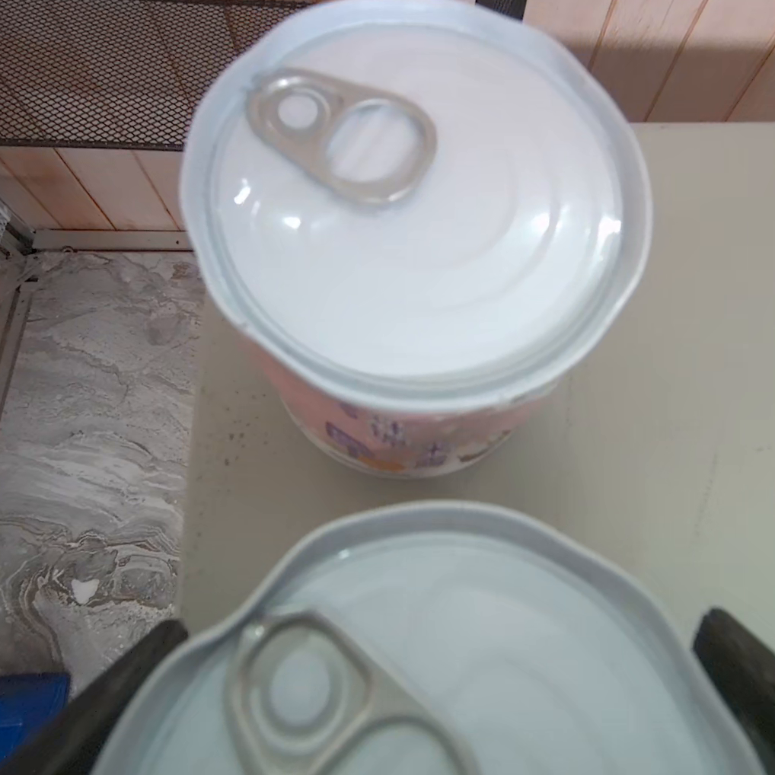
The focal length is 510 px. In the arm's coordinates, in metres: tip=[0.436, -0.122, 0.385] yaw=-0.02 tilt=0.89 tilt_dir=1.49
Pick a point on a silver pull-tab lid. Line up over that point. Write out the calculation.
Silver pull-tab lid: at (331, 97)
Spot straight below the gripper: (430, 639)
Offset right in the image ~ -0.021 m
Offset up in the image ~ 0.082 m
Image right, in the arm's axes = (cos(yaw), sin(yaw)) = (cos(-0.02), sin(-0.02)) = (1.000, -0.020)
Image up, in the arm's axes = (-sin(yaw), cos(yaw)) = (0.020, 1.000)
Move = offset right * image right + offset up * image up = -0.021 * (1.000, -0.020) + 0.082 * (0.020, 1.000) = (-0.019, 0.082) m
Goal = tip + move = (0.436, -0.122) + (-0.019, 0.082) = (0.417, -0.040) m
Length of the move = sqrt((-0.019)**2 + 0.082**2) = 0.084 m
Lined up before moving (within 0.02 m)? 0.084 >= 0.02, so no
